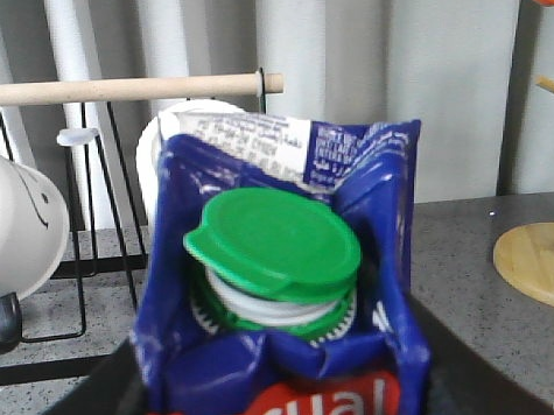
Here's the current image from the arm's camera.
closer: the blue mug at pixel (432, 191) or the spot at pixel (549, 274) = not in view
